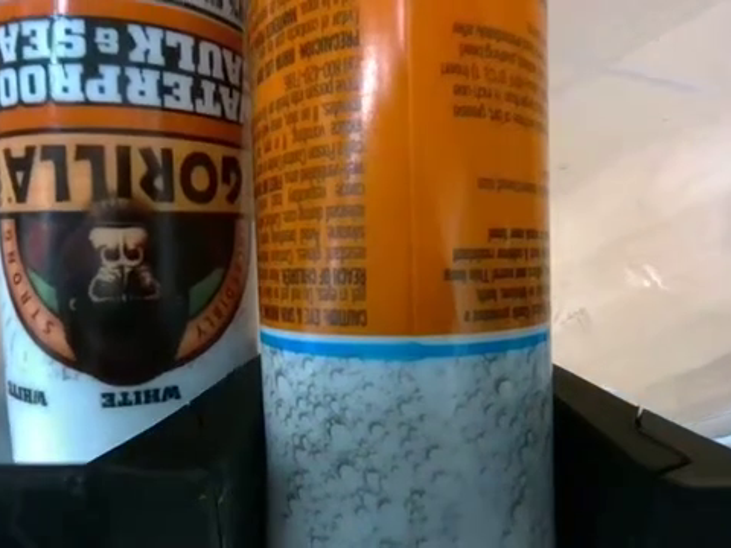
- Find the distance between the orange sealant tube seen at (399, 229) and the camera. Reply in plain English.
- About 68 millimeters.
- Find out if the surface at (148, 296) is farther than 48 millimeters from the camera
- Yes.
- I'd like the distance from the camera to the surface at (614, 299). Reply in plain English.
- Close to 323 millimeters.
- Taking 100 millimeters as the threshold, is the surface at (282, 509) beyond it from the camera?
- No.
- Distance to the surface at (79, 299) exceeds distance to the surface at (418, 512) by how much? Reply in plain English.
- By about 31 millimeters.
- Measure the straight-line distance from the surface at (352, 134) to the orange sealant tube seen at (399, 229). Reply in plain English.
- That's roughly 15 millimeters.
